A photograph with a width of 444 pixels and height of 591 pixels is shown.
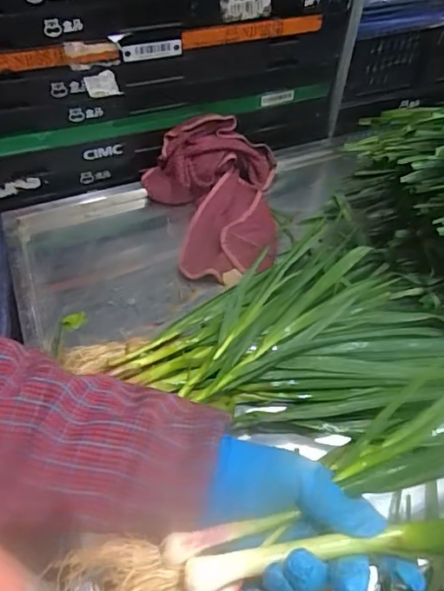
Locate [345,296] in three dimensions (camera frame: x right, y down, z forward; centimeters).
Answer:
(15.7, 0.1, 64.9)

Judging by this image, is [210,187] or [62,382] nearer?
[62,382]

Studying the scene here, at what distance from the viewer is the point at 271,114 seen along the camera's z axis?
830 millimetres

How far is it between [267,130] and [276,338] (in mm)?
399

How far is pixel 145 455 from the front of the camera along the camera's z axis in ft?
1.145

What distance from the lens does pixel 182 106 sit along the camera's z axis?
2.487 feet

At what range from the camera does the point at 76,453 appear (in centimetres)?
34.1

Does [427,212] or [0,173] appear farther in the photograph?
[0,173]

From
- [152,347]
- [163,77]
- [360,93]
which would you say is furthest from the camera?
[360,93]

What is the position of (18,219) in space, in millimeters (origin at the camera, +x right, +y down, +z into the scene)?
(-293, -112, 759)

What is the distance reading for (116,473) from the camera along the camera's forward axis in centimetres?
34.7

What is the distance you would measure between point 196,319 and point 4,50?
39.8cm

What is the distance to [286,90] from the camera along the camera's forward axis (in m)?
0.807

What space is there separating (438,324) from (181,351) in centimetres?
32.7

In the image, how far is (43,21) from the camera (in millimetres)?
602

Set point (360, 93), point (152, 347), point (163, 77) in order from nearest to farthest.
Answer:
point (152, 347), point (163, 77), point (360, 93)

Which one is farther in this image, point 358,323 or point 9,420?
point 358,323

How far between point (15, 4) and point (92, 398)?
0.481 metres

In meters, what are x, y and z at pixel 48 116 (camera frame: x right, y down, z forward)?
(-0.237, -0.245, 0.701)

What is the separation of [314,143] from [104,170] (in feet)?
1.207

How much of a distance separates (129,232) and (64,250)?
0.376ft

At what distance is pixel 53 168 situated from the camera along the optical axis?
761 millimetres

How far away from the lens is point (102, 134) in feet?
2.444
